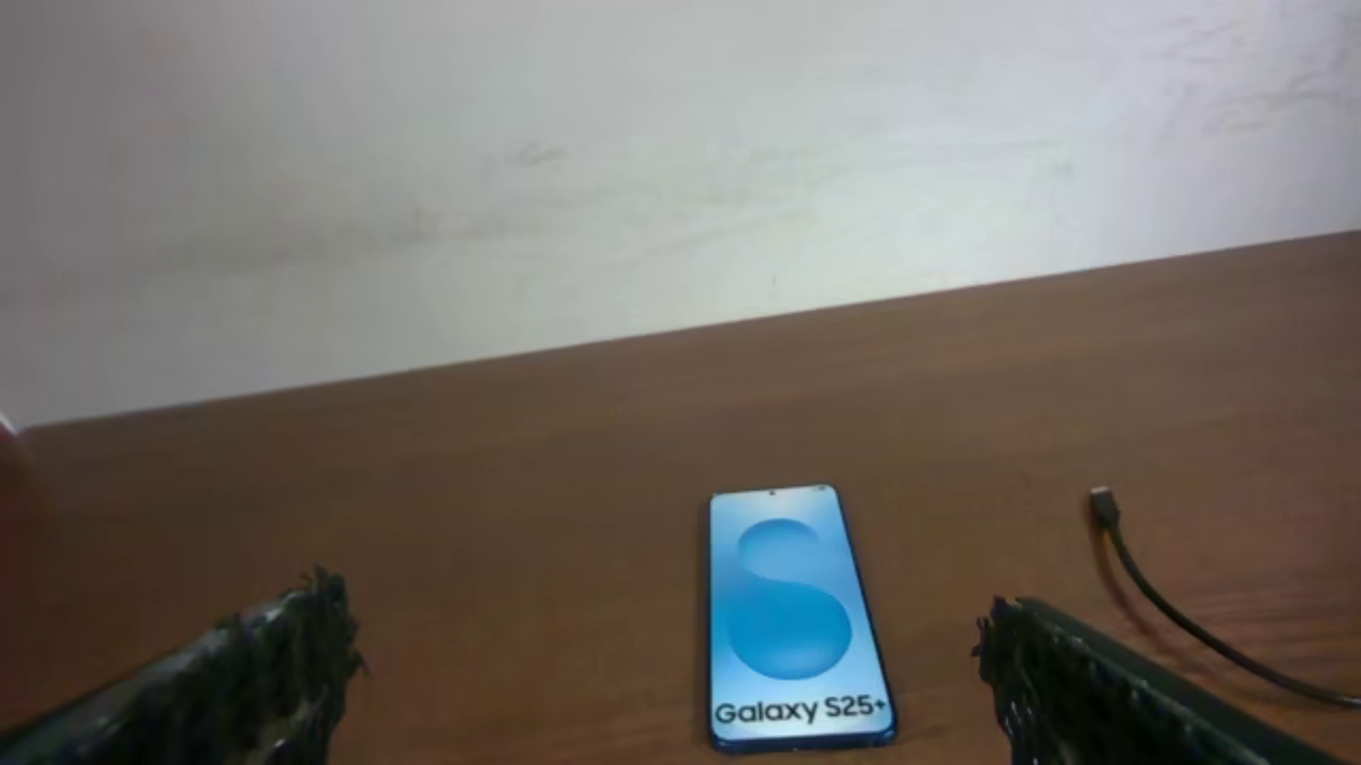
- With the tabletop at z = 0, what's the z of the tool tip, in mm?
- Around 187 mm.
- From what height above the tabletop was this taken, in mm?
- Around 262 mm.
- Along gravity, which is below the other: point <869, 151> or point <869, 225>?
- Point <869, 225>.
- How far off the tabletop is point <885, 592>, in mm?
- Around 0 mm.
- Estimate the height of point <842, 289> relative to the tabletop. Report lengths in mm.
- Around 16 mm.
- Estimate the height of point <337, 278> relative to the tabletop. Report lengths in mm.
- Around 94 mm.
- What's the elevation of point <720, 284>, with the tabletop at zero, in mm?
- Around 38 mm.
